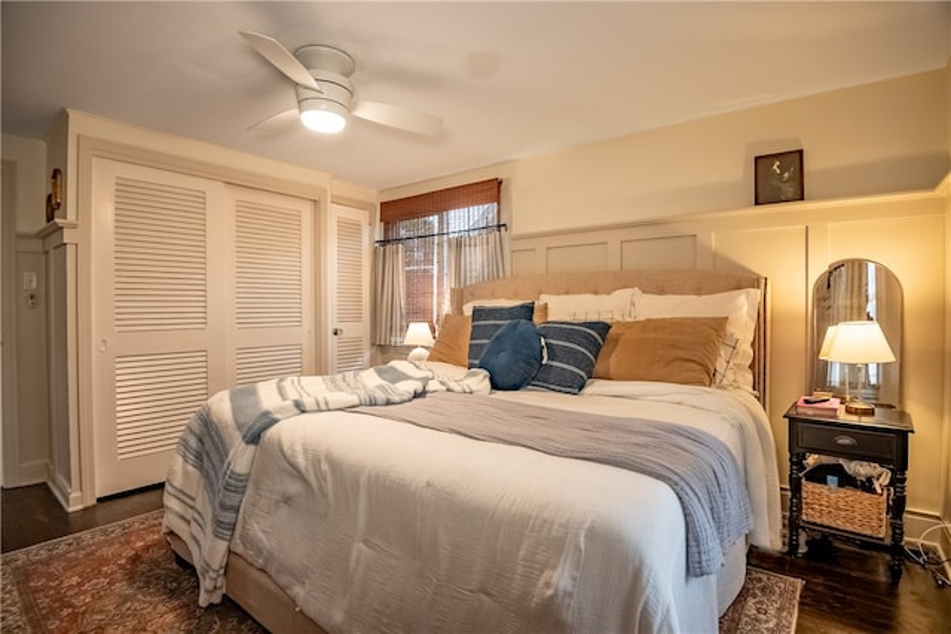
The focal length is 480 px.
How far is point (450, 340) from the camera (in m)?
3.19
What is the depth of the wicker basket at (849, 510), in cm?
211.9
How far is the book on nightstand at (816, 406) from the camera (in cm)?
227.3
